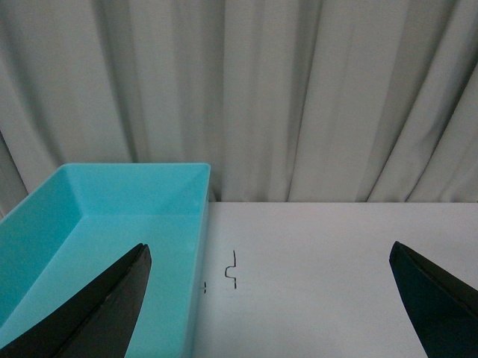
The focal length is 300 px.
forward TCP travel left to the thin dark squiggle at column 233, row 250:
26.6 cm.
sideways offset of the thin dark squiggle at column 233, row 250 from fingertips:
Left by 1.7 cm.
